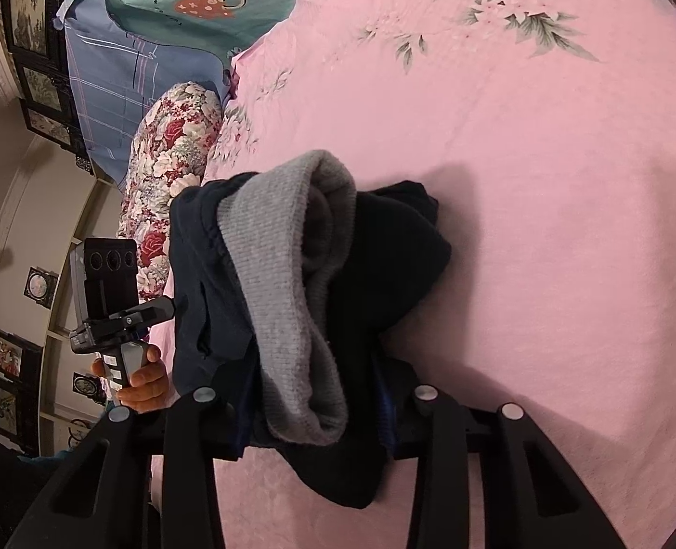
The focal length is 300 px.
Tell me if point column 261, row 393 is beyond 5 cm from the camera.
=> Yes
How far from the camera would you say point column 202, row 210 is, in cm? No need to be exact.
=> Approx. 10 cm
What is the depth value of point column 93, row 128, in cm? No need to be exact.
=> Approx. 94 cm
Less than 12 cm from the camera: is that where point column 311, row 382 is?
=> Yes
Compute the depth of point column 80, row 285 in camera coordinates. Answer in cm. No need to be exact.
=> Approx. 20 cm
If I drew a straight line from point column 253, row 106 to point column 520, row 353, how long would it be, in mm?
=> Approx. 485 mm
